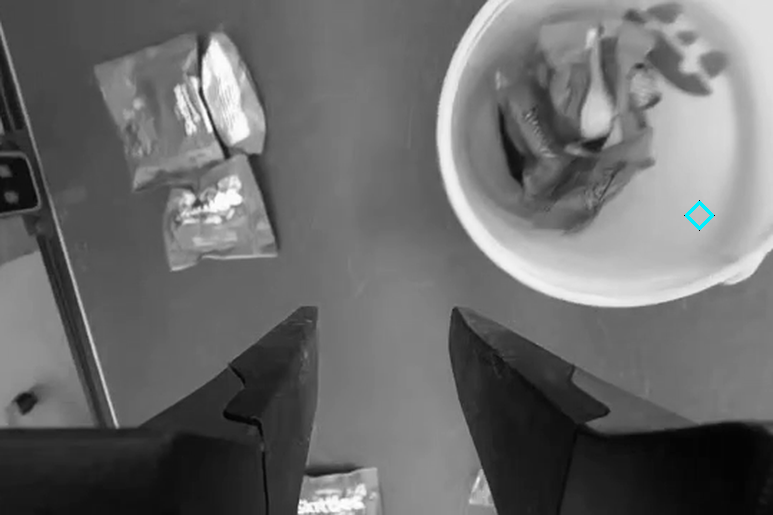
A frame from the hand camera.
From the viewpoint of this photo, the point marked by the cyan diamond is 215 millimeters away.
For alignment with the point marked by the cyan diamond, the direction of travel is right.
